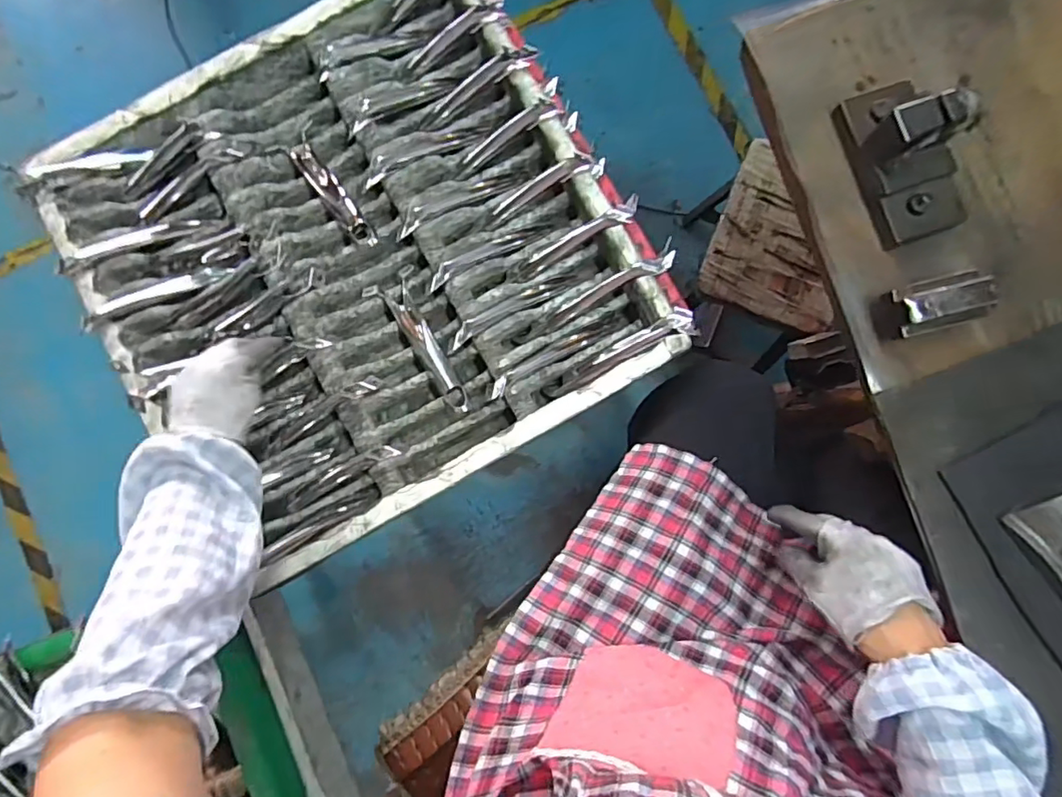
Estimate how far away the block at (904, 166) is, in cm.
45.9
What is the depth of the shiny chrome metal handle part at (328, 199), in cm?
65.8
